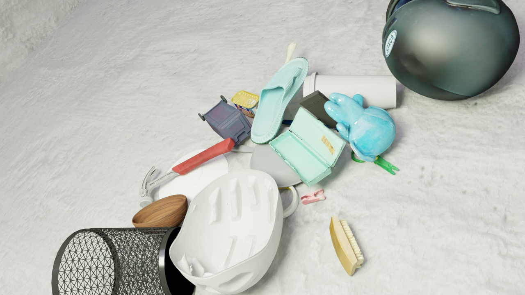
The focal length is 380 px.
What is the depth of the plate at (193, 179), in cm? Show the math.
Opposite edges: (157, 198), (225, 156)
Actual size across the line of sight ~ 22.7 cm
Size in the image = sqrt((225 - 157)**2 + (198 - 156)**2) = 80 px
Depth = focal length * actual size / size in the image = 380 * 22.7 / 80 = 107.8 cm
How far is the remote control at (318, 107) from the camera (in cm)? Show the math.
Opposite edges: (300, 99), (335, 127)
Actual size across the line of sight ~ 11.0 cm
Size in the image = sqrt((335 - 300)**2 + (127 - 99)**2) = 45 px
Depth = focal length * actual size / size in the image = 380 * 11.0 / 45 = 92.9 cm
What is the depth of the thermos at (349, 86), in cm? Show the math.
Opposite edges: (302, 88), (396, 92)
Actual size across the line of sight ~ 24.2 cm
Size in the image = sqrt((396 - 302)**2 + (92 - 88)**2) = 94 px
Depth = focal length * actual size / size in the image = 380 * 24.2 / 94 = 97.8 cm
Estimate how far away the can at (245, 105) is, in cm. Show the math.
Opposite edges: (231, 99), (257, 108)
Actual size across the line of sight ~ 8.4 cm
Size in the image = sqrt((257 - 231)**2 + (108 - 99)**2) = 28 px
Depth = focal length * actual size / size in the image = 380 * 8.4 / 28 = 114.0 cm
